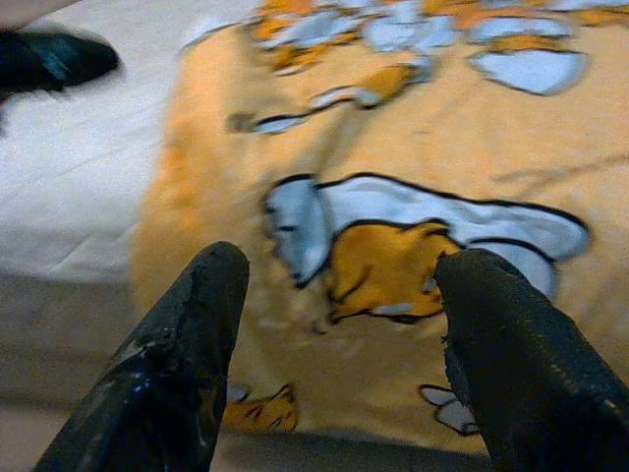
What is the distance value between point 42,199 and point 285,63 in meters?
0.368

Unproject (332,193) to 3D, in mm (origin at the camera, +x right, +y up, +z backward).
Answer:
(17, 38, -388)

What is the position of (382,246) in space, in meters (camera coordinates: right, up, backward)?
(0.064, -0.013, -0.380)

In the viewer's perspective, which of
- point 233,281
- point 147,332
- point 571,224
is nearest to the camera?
point 147,332

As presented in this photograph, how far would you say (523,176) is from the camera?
14.42 inches

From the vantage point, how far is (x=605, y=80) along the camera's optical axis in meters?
0.434

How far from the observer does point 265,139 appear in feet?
1.282

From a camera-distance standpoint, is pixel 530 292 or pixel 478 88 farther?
pixel 478 88

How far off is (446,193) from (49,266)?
483 mm

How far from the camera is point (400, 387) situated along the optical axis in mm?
482

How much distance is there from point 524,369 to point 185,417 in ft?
0.179

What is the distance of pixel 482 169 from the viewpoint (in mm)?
379

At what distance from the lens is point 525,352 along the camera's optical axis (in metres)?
0.065

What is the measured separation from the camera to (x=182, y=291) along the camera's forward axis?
2.94 inches

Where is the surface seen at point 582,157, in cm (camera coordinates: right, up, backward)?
(24.4, 6.9, -36.4)

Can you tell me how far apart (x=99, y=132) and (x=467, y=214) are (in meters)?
0.496

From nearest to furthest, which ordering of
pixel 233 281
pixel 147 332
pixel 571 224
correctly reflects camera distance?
1. pixel 147 332
2. pixel 233 281
3. pixel 571 224

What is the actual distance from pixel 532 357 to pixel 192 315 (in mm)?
56

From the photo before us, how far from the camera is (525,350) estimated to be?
0.213 feet

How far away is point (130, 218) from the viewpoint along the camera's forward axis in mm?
465

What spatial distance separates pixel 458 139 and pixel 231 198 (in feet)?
0.767

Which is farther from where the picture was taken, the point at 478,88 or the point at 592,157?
the point at 478,88
